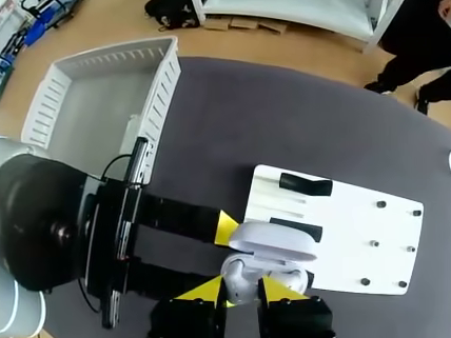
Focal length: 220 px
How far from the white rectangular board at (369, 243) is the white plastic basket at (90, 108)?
Approximately 22.1 inches
